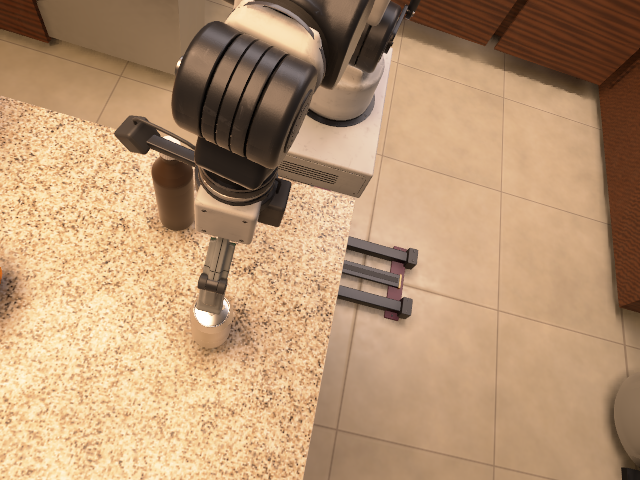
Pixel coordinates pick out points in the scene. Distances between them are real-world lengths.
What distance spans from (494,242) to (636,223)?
63.4 cm

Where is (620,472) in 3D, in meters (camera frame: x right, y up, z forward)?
(1.153, -0.892, 1.821)

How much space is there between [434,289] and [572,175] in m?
1.057

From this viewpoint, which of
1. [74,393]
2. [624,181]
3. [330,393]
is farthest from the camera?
[624,181]

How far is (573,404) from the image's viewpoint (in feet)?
6.207

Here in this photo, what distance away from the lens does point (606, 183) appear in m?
2.428

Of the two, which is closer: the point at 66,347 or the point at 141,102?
the point at 66,347

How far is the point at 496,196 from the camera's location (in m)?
2.235

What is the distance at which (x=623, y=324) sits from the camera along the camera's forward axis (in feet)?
6.891

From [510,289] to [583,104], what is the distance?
1.303 metres

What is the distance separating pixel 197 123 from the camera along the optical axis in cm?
29.5

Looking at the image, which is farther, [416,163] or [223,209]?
[416,163]

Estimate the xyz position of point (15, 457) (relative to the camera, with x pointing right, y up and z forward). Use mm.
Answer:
(-415, -297, 647)

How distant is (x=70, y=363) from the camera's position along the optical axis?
708 millimetres

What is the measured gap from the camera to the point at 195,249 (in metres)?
0.822

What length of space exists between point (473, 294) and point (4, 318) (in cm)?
170.5

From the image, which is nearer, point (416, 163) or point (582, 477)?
point (582, 477)

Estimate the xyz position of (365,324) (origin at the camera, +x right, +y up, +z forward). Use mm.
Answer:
(176, -327, 1835)

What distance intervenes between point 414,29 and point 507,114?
2.241 ft

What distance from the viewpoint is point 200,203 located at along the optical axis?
379mm

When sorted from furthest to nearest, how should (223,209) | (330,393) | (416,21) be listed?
(416,21), (330,393), (223,209)

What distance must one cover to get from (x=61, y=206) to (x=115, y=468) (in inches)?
16.83

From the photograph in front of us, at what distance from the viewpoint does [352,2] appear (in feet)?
1.033
